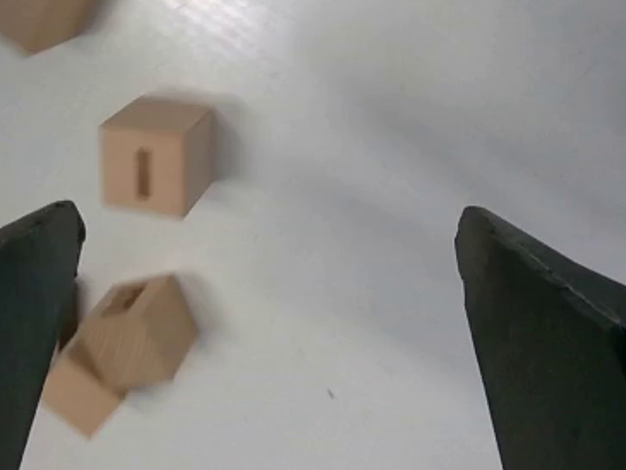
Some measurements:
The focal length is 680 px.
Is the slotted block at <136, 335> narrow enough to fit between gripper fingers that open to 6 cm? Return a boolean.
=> True
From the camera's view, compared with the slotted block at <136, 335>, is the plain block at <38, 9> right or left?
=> Left
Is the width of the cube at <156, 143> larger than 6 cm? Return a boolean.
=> False
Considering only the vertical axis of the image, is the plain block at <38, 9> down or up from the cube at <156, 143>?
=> Up
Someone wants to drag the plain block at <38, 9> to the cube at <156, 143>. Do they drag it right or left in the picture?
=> Right
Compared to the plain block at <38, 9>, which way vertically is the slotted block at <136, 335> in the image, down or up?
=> Down
